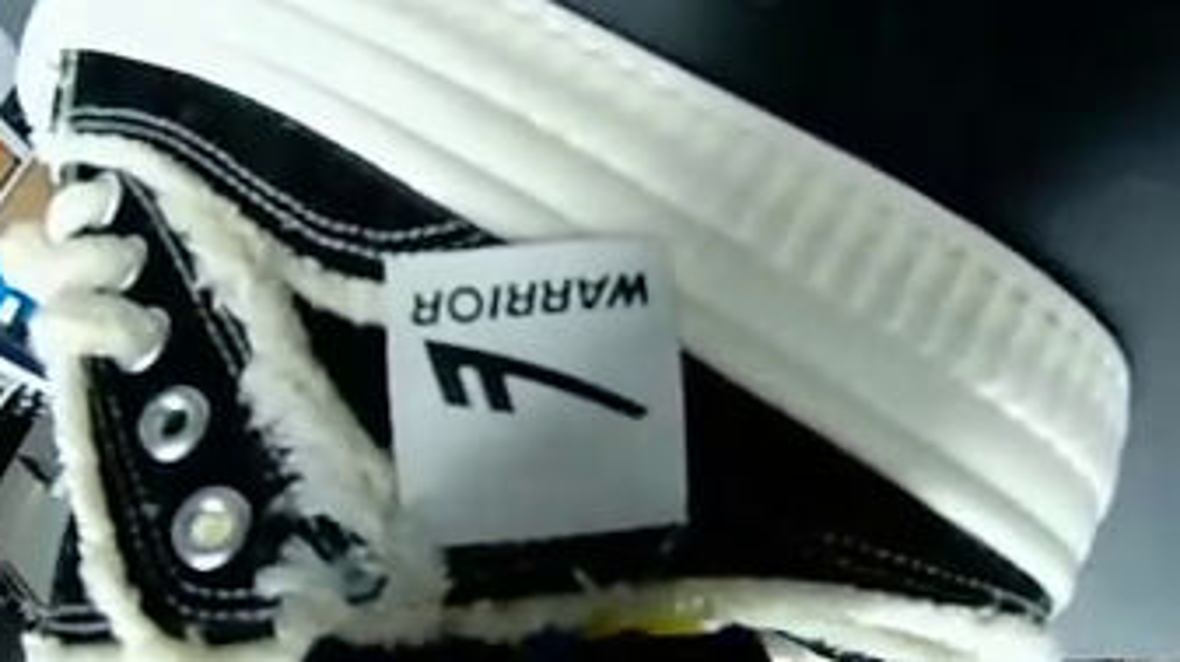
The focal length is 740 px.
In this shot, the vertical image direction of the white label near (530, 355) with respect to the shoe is down.
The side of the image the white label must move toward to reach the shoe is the left.
